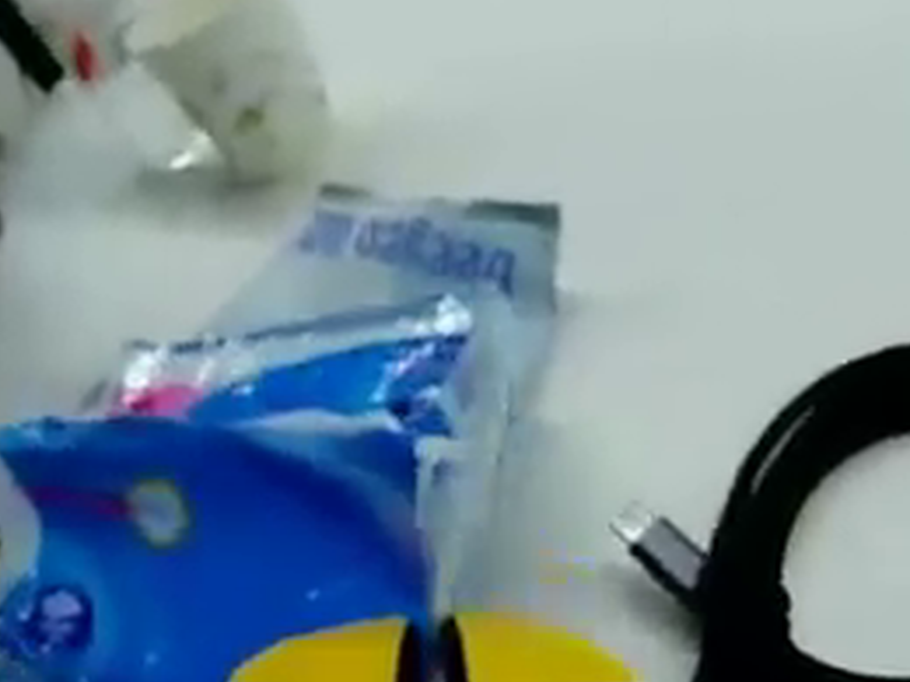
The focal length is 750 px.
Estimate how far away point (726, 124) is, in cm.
22.9
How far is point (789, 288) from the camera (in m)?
0.18
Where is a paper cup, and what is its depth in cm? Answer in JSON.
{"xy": [218, 33], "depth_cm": 25.5}
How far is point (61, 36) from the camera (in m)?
0.30
